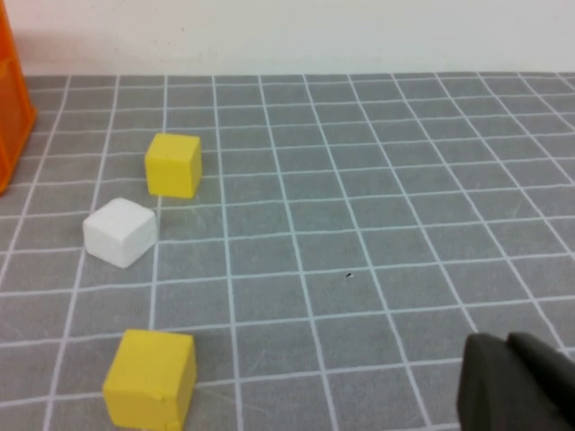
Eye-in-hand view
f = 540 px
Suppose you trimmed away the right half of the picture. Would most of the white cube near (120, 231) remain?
yes
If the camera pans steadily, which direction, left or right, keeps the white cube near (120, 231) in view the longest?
left
